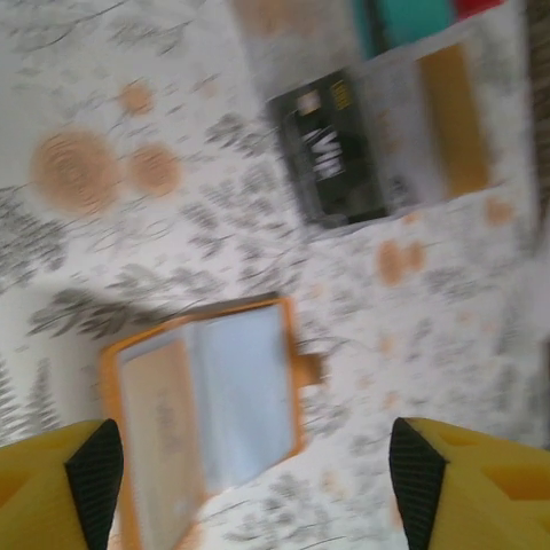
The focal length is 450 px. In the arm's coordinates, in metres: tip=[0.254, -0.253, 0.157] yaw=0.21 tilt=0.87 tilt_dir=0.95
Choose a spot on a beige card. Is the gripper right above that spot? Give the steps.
Beige card: pixel (163, 447)
Going straight down, the gripper lands at: (46, 376)
Error right in the image ~ 0.042 m
Error up in the image ~ -0.033 m
Image right, in the arm's axes = (cos(yaw), sin(yaw)) = (cos(0.21), sin(0.21)) = (0.978, 0.208)
Image up, in the arm's axes = (-sin(yaw), cos(yaw)) = (-0.208, 0.978)
Move = error right * image right + error up * image up = 0.042 * (0.978, 0.208) + (-0.033) * (-0.208, 0.978) = (0.048, -0.024) m
Target = tip + move = (0.254, -0.253) + (0.048, -0.024) = (0.302, -0.277) m
Length of the move = sqrt(0.048**2 + (-0.024)**2) = 0.054 m
Lined up (within 0.02 m)? 0.054 >= 0.02, so no
